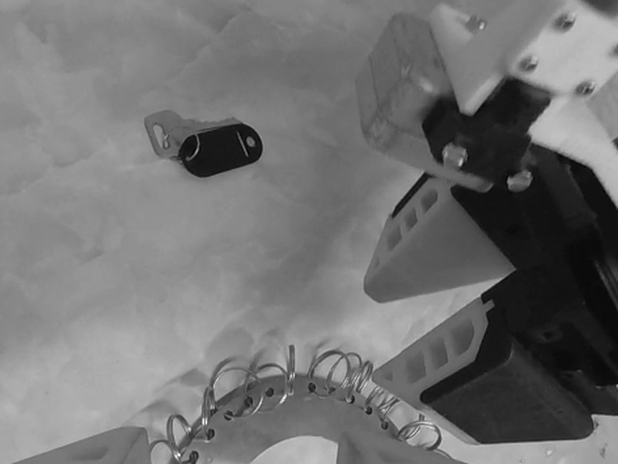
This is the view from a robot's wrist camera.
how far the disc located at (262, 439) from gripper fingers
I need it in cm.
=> 14.4 centimetres
